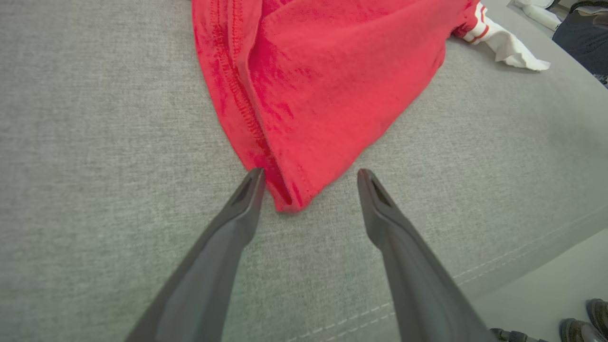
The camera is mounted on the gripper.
nearer the camera, the surface at (258, 78) or the surface at (425, 256) ... the surface at (425, 256)
the surface at (215, 192) camera range ... 106mm
the surface at (427, 83) camera distance ... 168mm
Euclidean the surface at (258, 78)–the surface at (425, 256) ... 110mm
distance camera to the surface at (78, 30) ... 122mm
the surface at (215, 192) to the surface at (78, 30) dist ... 124mm
estimated depth of the surface at (299, 280) ... 103mm
